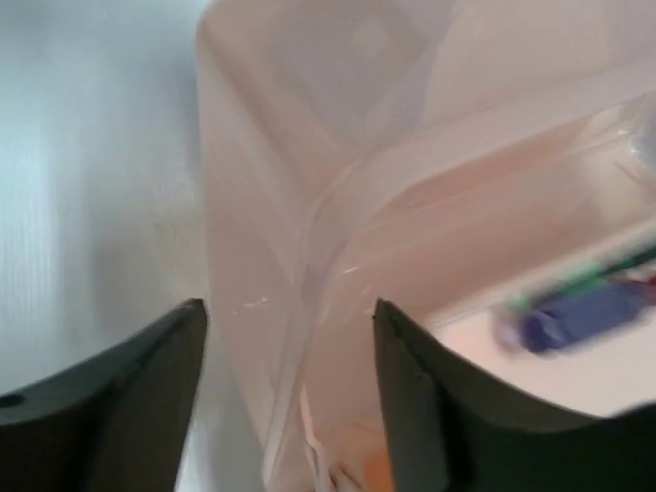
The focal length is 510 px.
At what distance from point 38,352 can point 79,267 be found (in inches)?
2.38

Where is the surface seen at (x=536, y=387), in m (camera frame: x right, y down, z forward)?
(0.182, 0.124, 0.444)

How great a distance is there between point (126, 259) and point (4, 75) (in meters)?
0.15

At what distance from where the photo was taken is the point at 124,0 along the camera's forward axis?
0.37 m

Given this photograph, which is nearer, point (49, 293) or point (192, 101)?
point (49, 293)

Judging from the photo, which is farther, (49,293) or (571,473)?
(49,293)

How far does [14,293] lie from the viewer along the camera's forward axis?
1.043ft

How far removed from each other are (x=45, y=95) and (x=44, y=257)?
0.11m

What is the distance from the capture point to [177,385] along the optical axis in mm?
118

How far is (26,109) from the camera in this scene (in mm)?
337

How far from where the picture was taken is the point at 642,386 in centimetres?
48.7

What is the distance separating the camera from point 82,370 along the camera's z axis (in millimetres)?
92

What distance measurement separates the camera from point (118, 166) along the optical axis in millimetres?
354

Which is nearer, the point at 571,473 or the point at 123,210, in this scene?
the point at 571,473

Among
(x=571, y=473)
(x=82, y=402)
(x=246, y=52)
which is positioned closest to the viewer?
(x=571, y=473)

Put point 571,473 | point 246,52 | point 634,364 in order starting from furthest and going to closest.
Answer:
1. point 634,364
2. point 246,52
3. point 571,473

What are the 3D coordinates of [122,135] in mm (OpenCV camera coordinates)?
(-147, -79, 358)

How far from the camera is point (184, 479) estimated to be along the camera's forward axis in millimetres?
338

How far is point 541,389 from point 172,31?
42.5cm

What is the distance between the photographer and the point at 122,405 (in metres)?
0.08

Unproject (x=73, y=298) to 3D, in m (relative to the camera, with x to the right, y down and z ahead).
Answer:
(-0.170, 0.035, 0.330)

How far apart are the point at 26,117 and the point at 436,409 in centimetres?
35.8
